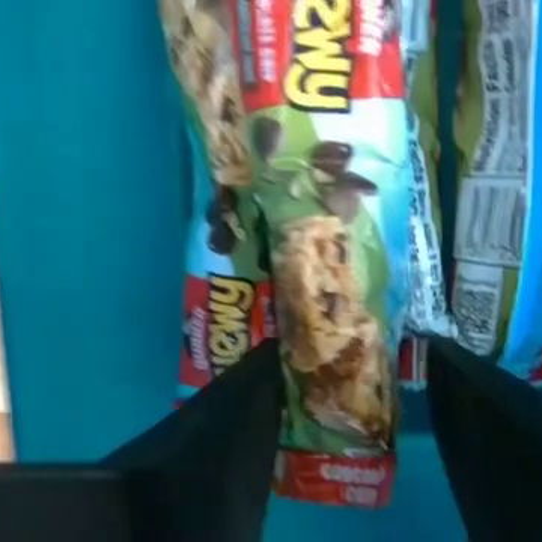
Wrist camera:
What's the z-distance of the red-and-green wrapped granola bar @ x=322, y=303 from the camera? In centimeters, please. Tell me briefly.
Looks like 10 centimetres.

